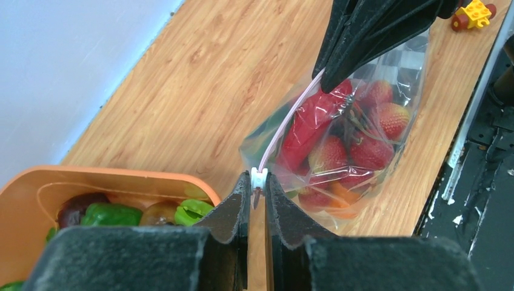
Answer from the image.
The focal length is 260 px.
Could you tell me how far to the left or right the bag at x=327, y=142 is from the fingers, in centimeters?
It's 5.5 cm to the right.
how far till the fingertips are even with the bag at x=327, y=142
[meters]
About 0.059 m, forward only.
